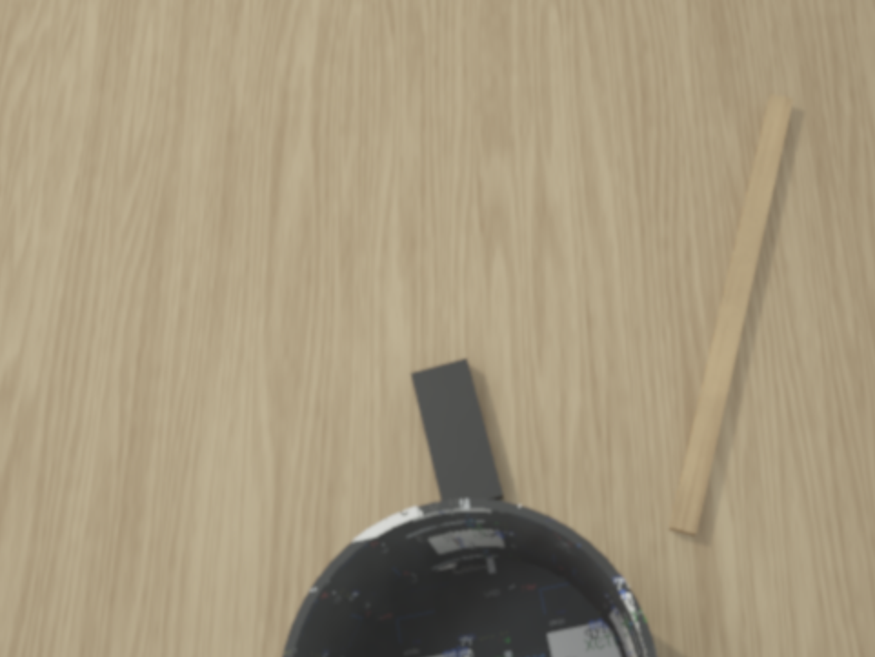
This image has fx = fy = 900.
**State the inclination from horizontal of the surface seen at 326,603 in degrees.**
90°.

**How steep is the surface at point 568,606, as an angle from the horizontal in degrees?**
0°.

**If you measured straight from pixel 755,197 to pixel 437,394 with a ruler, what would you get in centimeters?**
18.0 cm.

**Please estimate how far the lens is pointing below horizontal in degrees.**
65°.

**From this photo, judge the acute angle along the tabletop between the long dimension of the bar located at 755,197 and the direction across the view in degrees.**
73°.

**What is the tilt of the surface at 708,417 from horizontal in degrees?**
1°.

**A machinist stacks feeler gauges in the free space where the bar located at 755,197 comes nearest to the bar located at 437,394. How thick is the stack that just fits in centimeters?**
7.4 cm.

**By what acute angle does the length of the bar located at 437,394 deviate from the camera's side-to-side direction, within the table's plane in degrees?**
77°.

